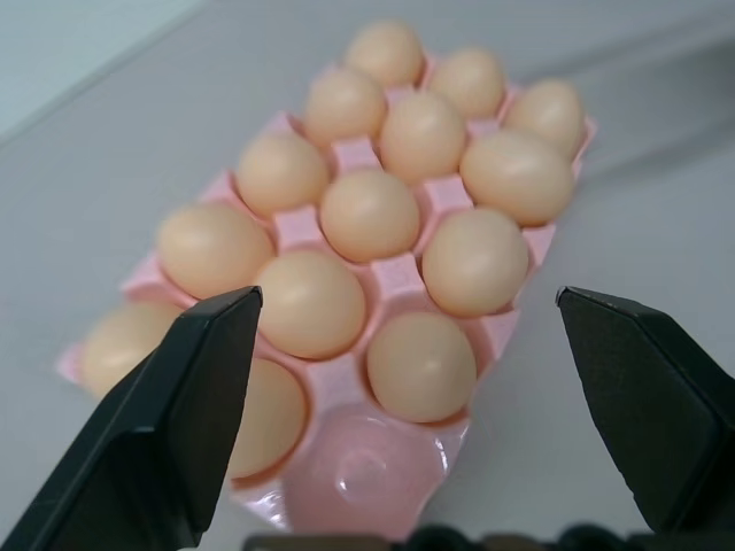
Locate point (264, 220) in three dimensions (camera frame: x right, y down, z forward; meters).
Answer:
(-0.042, -0.023, 0.184)

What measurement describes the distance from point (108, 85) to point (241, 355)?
10.11 inches

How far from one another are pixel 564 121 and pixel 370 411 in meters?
0.158

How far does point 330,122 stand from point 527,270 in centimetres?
10.6

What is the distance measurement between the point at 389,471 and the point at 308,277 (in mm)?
73

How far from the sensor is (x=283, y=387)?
0.485 feet

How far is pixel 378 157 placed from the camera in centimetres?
20.3

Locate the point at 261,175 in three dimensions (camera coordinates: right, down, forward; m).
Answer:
(-0.042, -0.041, 0.176)

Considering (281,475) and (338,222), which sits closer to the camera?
(281,475)

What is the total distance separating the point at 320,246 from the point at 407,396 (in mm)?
65

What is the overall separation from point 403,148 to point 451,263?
6.2cm

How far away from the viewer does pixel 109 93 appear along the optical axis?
26.3 cm

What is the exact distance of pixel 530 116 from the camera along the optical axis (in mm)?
209

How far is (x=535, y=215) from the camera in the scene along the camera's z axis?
0.599 feet

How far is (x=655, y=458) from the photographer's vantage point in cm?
7.1

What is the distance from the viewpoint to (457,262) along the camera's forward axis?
0.520 ft

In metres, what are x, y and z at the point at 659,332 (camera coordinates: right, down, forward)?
(0.049, 0.009, 0.074)

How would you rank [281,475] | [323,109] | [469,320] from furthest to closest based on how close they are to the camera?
[323,109] > [469,320] > [281,475]

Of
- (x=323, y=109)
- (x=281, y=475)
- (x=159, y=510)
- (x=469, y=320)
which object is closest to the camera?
(x=159, y=510)

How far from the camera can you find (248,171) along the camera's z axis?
0.178 metres

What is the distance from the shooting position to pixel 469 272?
158 millimetres

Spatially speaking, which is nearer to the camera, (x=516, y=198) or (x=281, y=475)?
(x=281, y=475)
